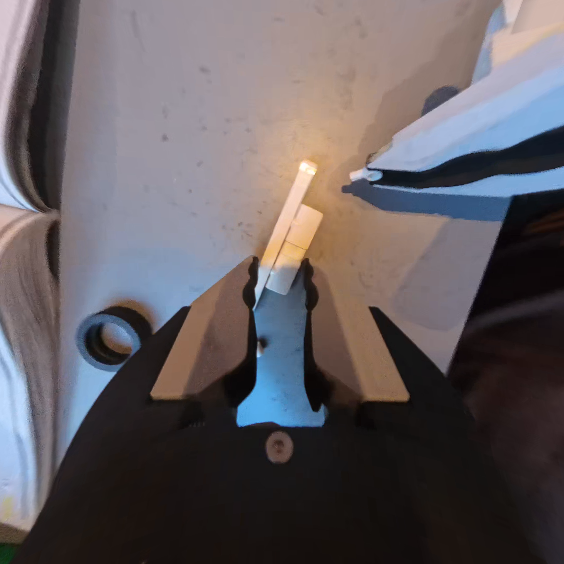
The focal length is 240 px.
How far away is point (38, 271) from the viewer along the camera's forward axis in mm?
145

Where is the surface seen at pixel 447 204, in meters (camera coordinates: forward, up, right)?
(0.146, 0.048, 0.102)

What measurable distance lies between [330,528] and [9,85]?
20.1 centimetres

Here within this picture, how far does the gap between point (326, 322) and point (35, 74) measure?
189 millimetres

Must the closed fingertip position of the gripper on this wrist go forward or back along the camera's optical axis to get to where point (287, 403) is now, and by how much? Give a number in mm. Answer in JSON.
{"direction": "forward", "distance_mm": 26}

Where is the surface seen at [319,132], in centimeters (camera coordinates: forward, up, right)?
(13.8, 8.7, 2.2)

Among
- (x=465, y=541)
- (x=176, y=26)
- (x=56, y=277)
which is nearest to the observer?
(x=465, y=541)

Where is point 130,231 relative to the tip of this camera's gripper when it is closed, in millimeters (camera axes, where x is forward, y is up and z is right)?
(0, 17, -97)

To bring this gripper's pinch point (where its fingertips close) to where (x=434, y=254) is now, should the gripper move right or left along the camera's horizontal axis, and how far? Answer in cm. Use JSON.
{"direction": "right", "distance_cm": 9.9}

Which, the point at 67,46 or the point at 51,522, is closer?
the point at 51,522

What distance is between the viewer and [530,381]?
0.156 metres

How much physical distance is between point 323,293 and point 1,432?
0.789 ft

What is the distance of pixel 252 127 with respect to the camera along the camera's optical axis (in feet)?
0.454

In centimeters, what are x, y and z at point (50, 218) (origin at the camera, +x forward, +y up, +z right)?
(14.4, 3.9, -14.1)

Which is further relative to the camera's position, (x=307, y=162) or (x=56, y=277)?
(x=56, y=277)

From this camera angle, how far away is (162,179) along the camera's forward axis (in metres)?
0.145

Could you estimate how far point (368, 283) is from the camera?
158mm

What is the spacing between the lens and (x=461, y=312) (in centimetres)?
16.1

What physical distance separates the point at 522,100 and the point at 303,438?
0.376ft

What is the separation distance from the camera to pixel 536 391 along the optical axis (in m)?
0.153

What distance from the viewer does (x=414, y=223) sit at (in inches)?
5.86

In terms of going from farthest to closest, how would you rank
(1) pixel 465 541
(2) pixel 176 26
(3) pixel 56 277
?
(3) pixel 56 277 > (2) pixel 176 26 > (1) pixel 465 541

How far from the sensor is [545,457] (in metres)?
0.145

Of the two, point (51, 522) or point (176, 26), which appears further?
point (176, 26)

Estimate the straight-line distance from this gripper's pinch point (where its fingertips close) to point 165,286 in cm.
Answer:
8.1

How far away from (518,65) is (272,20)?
0.120 m

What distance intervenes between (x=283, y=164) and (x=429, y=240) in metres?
0.104
